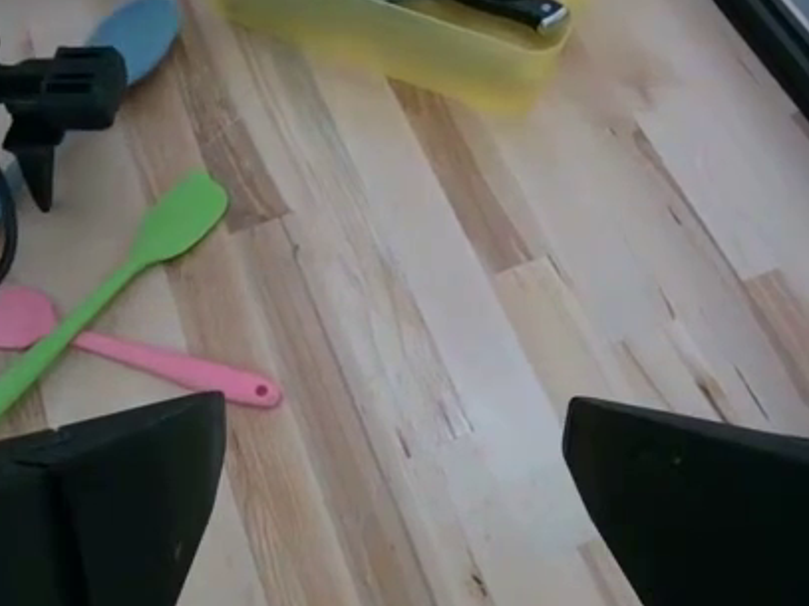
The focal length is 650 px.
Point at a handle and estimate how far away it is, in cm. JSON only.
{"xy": [205, 376], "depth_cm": 35.6}
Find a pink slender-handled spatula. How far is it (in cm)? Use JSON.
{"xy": [10, 320], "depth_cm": 37.7}
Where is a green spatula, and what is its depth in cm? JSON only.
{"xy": [187, 211], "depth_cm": 39.6}
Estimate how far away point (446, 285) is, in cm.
37.4
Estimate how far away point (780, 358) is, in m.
0.346
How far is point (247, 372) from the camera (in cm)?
36.1
